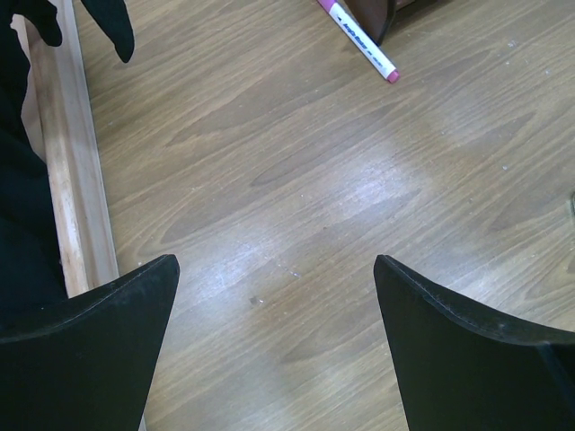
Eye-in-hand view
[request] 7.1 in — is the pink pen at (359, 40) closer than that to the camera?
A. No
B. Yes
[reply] A
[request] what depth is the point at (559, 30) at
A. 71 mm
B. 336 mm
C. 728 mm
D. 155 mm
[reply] B
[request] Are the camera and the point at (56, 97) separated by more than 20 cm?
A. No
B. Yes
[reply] B
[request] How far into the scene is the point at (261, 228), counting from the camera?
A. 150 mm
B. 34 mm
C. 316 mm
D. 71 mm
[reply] C
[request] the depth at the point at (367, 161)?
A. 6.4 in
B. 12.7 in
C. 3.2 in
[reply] B
